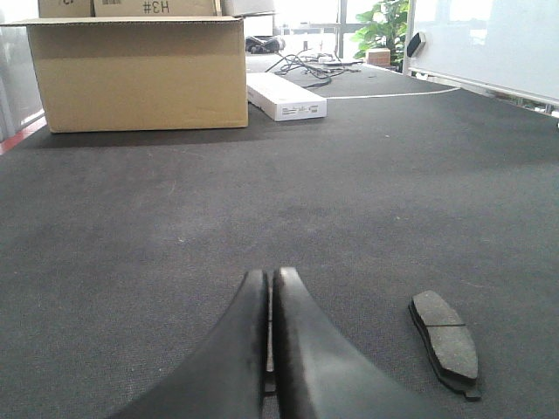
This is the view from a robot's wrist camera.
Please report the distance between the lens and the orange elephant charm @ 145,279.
orange elephant charm not found

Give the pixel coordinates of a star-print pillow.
not in view

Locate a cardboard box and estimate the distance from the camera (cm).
141,73, 97.4 cm

